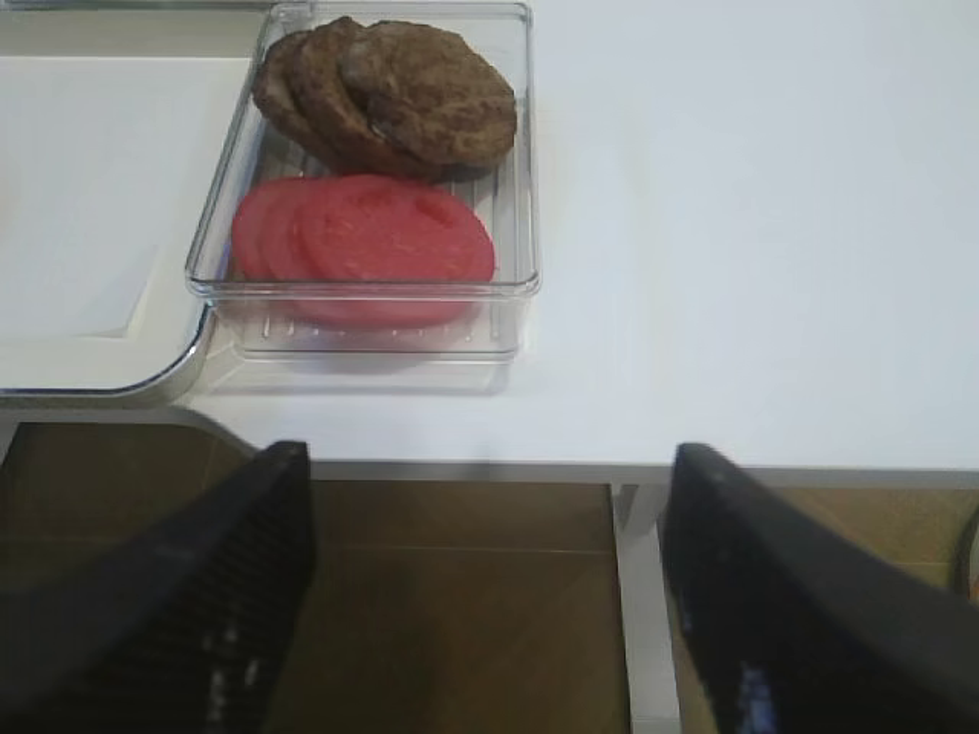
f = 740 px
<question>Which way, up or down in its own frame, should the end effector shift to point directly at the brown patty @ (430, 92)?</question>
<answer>up</answer>
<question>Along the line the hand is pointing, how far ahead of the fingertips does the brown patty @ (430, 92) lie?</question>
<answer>around 0.262 m</answer>
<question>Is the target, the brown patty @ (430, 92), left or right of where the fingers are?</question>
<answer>left</answer>
